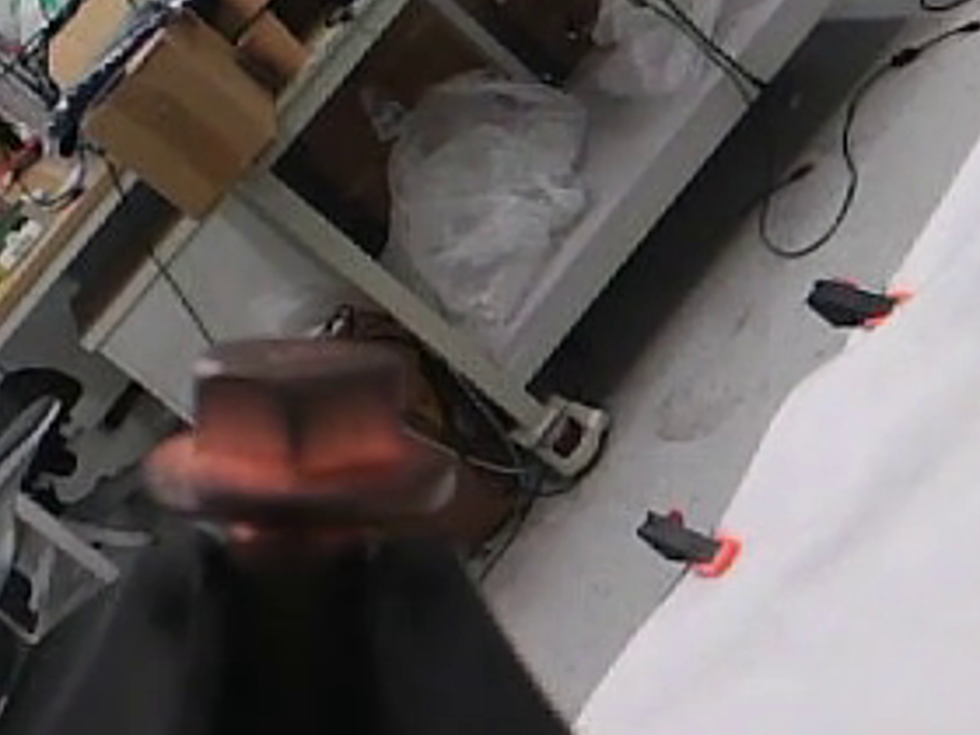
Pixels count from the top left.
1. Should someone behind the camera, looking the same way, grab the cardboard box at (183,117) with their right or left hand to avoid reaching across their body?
left
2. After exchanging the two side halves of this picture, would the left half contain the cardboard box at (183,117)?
no
